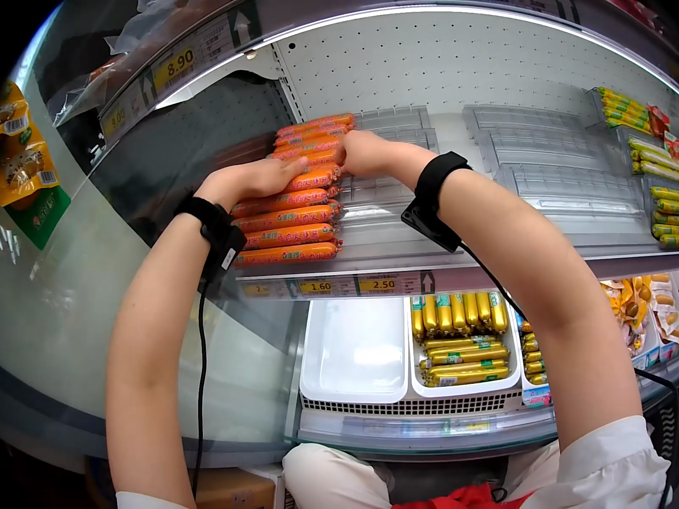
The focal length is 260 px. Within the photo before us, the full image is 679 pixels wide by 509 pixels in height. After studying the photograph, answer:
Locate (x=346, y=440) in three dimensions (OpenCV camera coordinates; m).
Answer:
(0.009, 0.377, 0.435)

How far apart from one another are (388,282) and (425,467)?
0.692 meters

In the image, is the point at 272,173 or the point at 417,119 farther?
the point at 417,119

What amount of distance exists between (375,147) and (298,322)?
0.471 metres

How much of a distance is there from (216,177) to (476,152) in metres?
0.443

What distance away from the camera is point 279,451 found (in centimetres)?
38.7

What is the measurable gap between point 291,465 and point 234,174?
1.455 ft

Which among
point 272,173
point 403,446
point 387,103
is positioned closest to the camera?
point 272,173

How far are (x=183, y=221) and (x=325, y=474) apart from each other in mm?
408

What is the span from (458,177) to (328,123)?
0.349 m

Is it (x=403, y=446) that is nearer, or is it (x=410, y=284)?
(x=410, y=284)

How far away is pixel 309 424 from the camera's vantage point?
487mm

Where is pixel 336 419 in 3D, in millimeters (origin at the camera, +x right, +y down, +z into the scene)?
(-12, 350, 477)

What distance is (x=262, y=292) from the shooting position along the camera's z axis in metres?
0.370

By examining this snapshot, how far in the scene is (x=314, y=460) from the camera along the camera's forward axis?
1.073 feet

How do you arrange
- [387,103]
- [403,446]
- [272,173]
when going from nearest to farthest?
[272,173]
[403,446]
[387,103]

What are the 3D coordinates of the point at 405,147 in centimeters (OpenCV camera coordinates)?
(6.3, -10.6, 23.5)

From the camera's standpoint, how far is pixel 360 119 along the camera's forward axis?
498 millimetres

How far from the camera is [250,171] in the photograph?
26.8 centimetres

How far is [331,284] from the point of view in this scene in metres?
0.333

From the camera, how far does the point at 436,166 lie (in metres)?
0.205

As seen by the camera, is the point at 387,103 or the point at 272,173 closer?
the point at 272,173

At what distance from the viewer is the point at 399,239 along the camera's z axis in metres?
0.321
